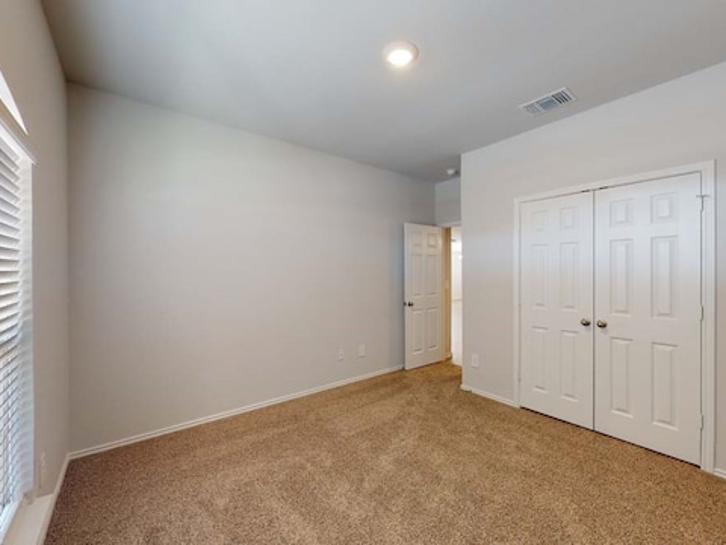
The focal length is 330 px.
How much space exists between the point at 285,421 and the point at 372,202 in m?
2.60

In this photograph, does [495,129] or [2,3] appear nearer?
[2,3]

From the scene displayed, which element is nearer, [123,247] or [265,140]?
[123,247]

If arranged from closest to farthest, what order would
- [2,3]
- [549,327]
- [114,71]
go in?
[2,3] → [114,71] → [549,327]

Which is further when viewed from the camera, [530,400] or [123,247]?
[530,400]

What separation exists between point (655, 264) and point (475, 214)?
5.15ft

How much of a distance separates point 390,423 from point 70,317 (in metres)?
2.52

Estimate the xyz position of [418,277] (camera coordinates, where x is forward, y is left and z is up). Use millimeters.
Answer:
(4427, -743, -71)

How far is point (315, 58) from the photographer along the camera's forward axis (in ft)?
6.78

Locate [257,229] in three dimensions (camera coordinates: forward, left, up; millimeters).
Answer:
(3176, 994, 409)

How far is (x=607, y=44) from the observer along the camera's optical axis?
1928 millimetres

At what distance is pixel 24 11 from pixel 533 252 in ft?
11.6

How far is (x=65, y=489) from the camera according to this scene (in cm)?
201

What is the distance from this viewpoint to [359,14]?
1.72 m

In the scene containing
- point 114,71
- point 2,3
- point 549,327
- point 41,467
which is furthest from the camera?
point 549,327

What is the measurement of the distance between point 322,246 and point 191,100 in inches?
67.9

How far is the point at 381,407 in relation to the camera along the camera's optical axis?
3156 millimetres

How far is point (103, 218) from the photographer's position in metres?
2.44

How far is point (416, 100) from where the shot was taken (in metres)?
2.56

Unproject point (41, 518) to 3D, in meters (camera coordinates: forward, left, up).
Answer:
(1.61, 1.53, -1.17)

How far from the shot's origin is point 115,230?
2479 millimetres

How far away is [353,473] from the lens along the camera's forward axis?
2165mm

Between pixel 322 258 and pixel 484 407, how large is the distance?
2.21 metres
